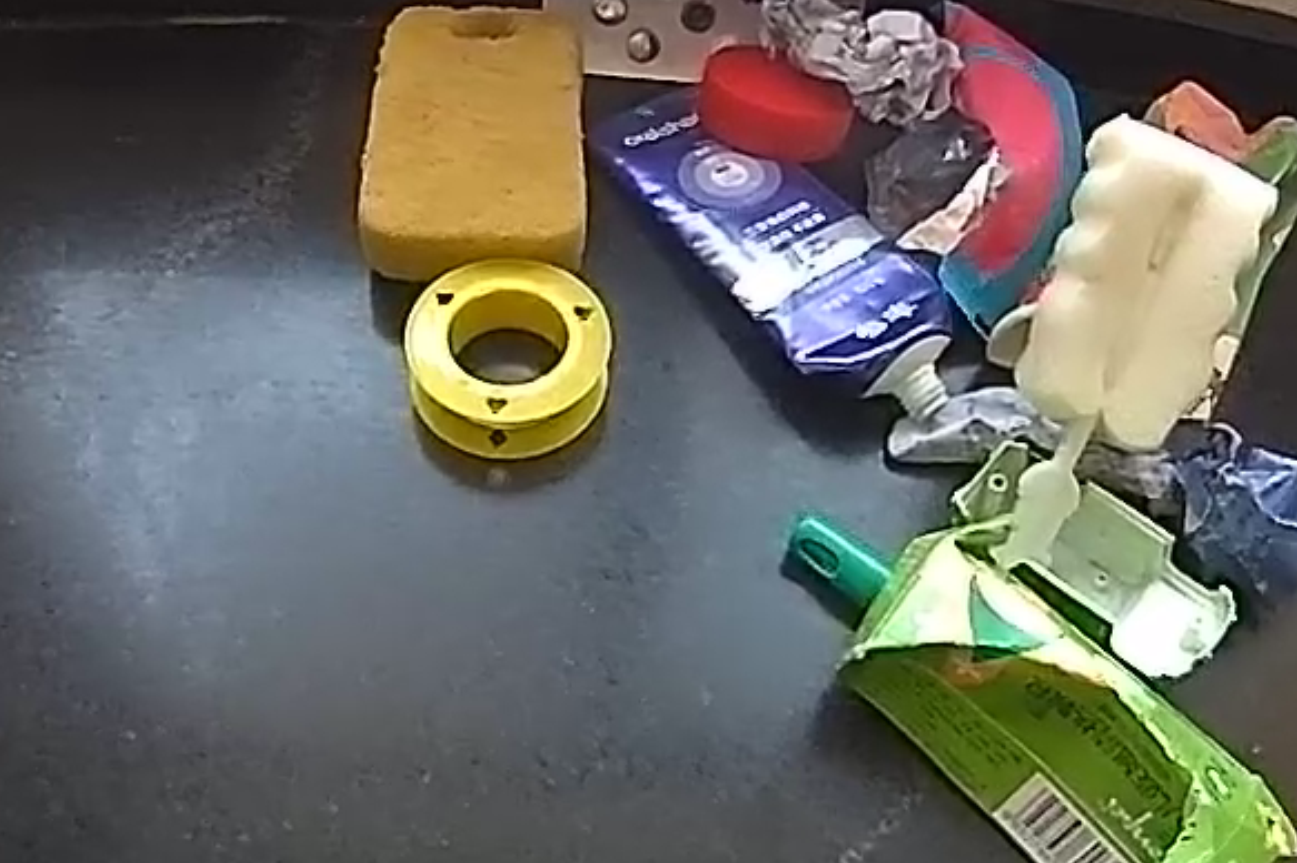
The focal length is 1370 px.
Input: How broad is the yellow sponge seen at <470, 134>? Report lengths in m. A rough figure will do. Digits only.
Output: 0.06
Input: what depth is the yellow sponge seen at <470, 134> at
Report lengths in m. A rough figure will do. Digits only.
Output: 0.39
